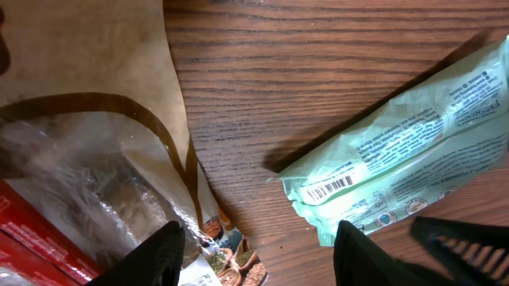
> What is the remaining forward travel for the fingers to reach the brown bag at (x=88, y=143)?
1.7 centimetres
